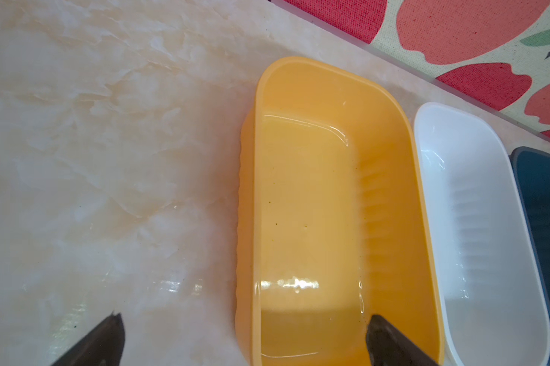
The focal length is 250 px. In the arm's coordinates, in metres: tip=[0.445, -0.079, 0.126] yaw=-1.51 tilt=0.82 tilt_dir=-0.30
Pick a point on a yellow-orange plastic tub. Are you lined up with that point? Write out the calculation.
Yellow-orange plastic tub: at (336, 252)
Going straight down, the gripper lands at: (190, 294)
Offset right in the picture ≈ 0.141 m
Offset up in the picture ≈ 0.031 m
Picture right, in the arm's axes = (cos(yaw), sin(yaw)) = (cos(-1.51), sin(-1.51)) = (0.061, -0.998)
Picture up, in the arm's axes = (-sin(yaw), cos(yaw)) = (0.998, 0.061)
Move = offset right · picture right + offset up · picture up = 0.141 · (0.061, -0.998) + 0.031 · (0.998, 0.061) = (0.040, -0.139) m
Target = tip + move = (0.445, -0.079) + (0.040, -0.139) = (0.485, -0.218) m
Length of the move = √(0.040² + (-0.139)²) = 0.145 m
Lined up (within 0.02 m)? 0.145 ≥ 0.02, so no
